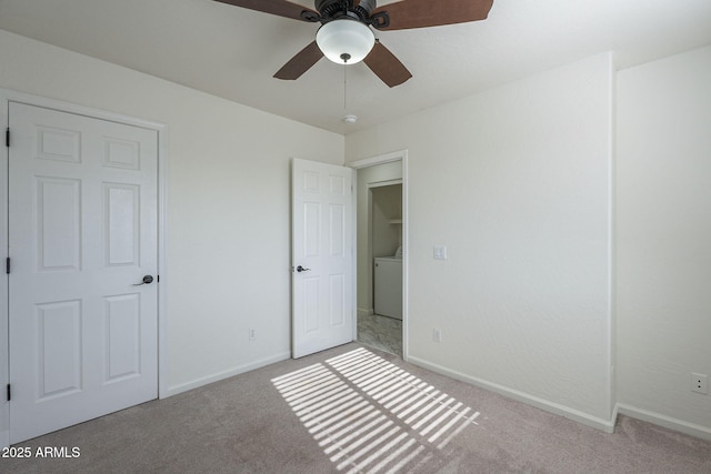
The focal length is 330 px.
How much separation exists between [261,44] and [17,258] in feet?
6.54

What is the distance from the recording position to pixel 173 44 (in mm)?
2098

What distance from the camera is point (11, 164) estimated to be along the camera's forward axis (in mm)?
2006

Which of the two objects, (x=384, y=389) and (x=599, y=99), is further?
(x=384, y=389)

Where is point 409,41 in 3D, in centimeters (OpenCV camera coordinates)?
(33, -119, 203)

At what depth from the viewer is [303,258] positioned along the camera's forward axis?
342 centimetres

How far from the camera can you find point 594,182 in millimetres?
2217

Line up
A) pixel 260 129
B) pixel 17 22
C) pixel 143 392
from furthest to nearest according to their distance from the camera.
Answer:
pixel 260 129, pixel 143 392, pixel 17 22

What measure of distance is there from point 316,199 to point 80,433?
2.55 m

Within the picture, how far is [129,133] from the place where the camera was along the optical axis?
243 cm

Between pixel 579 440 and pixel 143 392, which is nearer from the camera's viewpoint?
pixel 579 440

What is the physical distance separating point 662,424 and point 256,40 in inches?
142

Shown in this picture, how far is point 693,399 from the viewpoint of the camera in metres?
2.12

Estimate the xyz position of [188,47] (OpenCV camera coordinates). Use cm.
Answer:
(-107, -121, 212)

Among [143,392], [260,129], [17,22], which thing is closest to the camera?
[17,22]

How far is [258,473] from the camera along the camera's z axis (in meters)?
1.77

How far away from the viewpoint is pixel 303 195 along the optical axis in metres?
3.42

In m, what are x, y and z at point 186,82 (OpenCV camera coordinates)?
(-1.34, -1.22, 2.62)

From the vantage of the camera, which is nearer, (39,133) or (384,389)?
(39,133)

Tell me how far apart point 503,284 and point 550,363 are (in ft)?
2.07

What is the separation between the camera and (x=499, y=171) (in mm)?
2660

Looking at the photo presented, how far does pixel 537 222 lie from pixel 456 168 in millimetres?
816

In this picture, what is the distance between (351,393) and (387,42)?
8.32 ft
